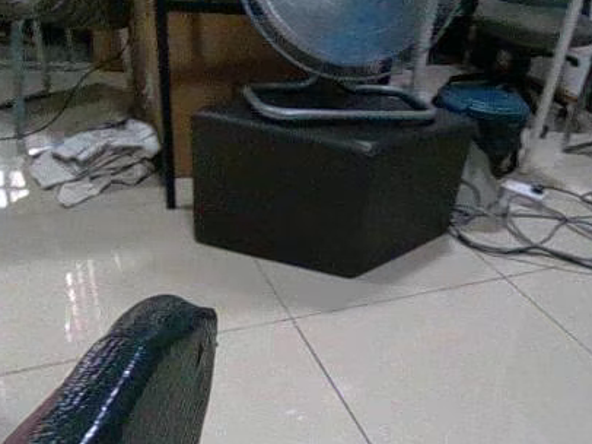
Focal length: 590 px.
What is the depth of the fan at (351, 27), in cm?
112.7
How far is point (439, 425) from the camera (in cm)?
91.8
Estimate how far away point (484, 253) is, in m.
1.364
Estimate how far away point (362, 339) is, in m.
1.059
